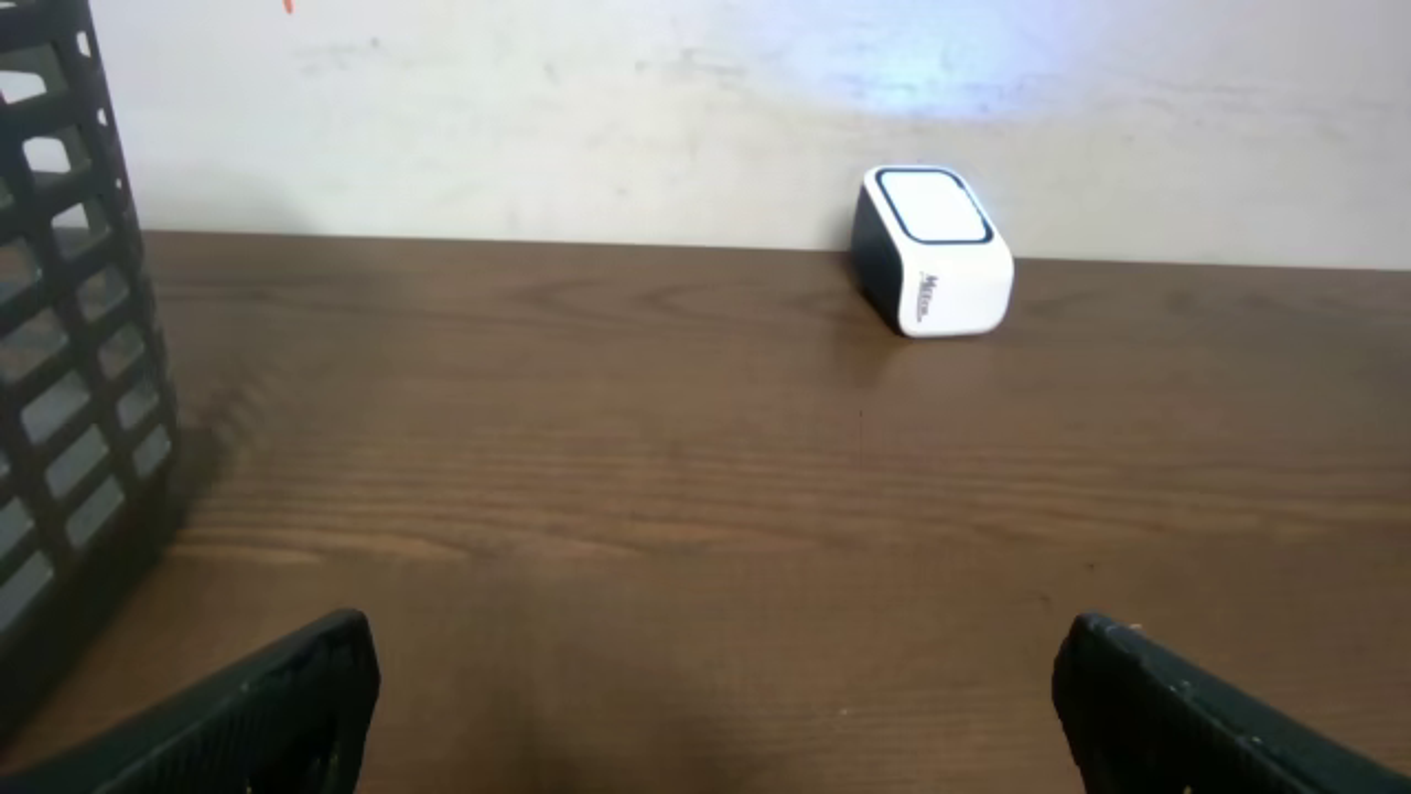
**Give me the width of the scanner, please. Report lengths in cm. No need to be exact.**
12

